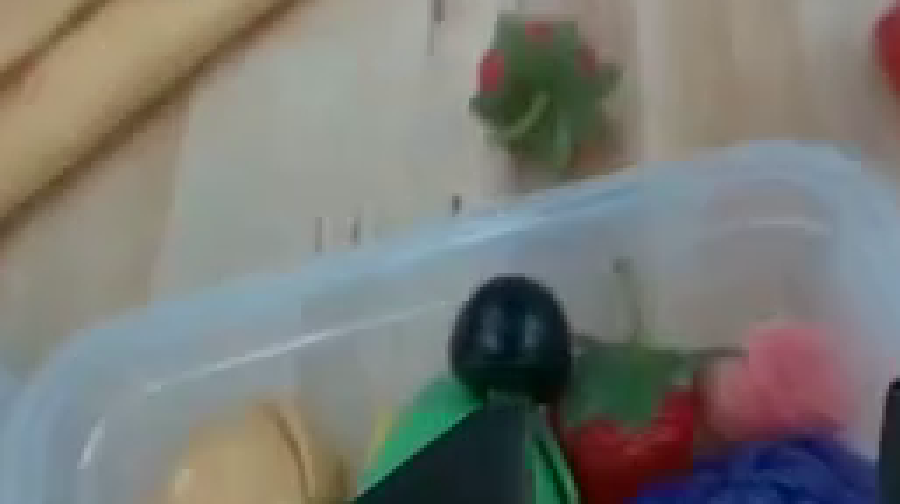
From the image, the width of the small strawberry is estimated at 0.033 m.
The scene depth at the small strawberry is 0.279 m.
